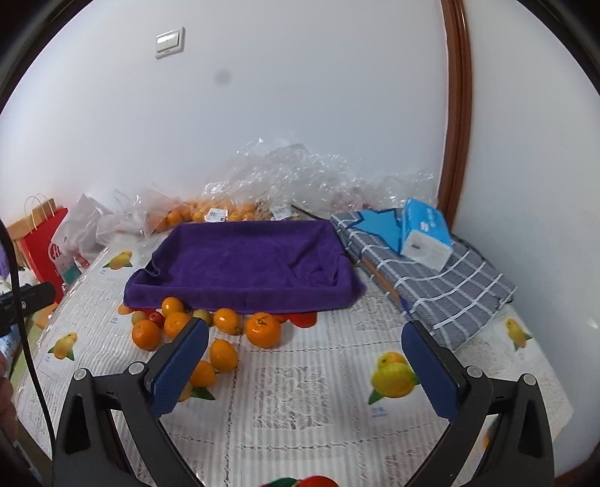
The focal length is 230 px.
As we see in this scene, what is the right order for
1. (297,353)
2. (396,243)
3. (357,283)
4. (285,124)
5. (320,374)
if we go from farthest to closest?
(285,124), (396,243), (357,283), (297,353), (320,374)

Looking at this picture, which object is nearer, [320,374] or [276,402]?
[276,402]

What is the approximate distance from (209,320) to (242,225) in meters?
0.230

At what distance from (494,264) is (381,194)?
36.2cm

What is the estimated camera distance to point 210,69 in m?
0.405

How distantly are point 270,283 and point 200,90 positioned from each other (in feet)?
1.692

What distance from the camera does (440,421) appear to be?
163mm

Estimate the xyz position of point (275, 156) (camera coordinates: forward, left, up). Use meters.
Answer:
(0.538, 0.073, 0.245)

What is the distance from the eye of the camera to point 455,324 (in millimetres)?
248

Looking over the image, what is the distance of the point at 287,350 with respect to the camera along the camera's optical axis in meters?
0.257

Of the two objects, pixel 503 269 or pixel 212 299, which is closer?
pixel 212 299

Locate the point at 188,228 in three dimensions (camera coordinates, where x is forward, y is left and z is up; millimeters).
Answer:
(443, 244, 56)

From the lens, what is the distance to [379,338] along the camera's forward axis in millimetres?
269

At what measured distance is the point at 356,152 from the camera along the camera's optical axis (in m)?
0.557

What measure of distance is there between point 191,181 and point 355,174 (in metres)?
0.440

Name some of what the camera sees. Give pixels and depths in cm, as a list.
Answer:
- blue tissue box (426, 240): 34.5 cm
- purple towel (244, 266): 38.3 cm
- folded checked cloth (443, 285): 33.1 cm

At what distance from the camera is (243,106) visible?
1.561 ft

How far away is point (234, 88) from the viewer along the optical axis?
1.464ft
